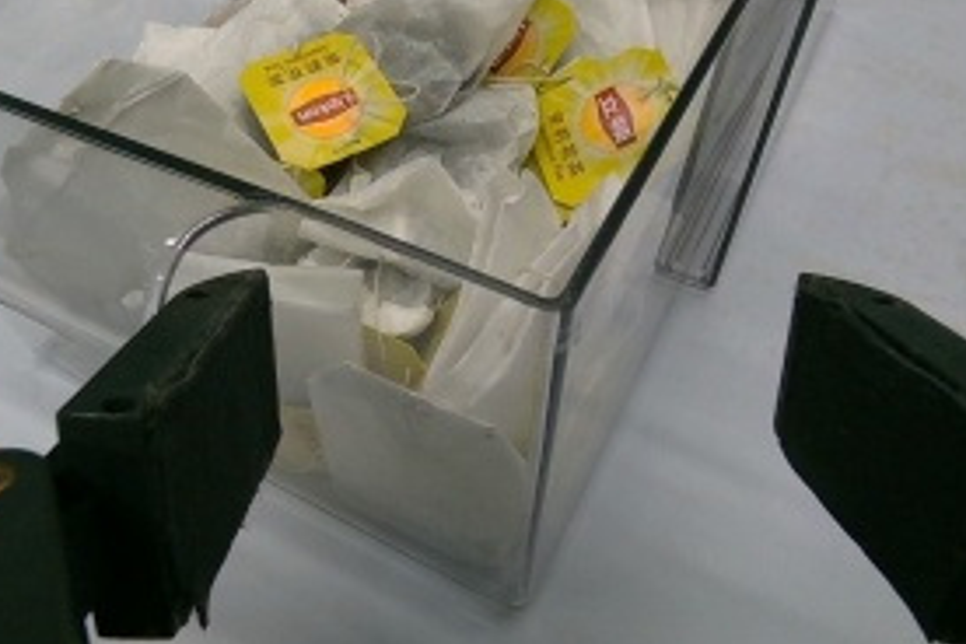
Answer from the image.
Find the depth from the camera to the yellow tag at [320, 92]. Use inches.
6.1 in

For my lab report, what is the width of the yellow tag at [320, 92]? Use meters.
0.026 m

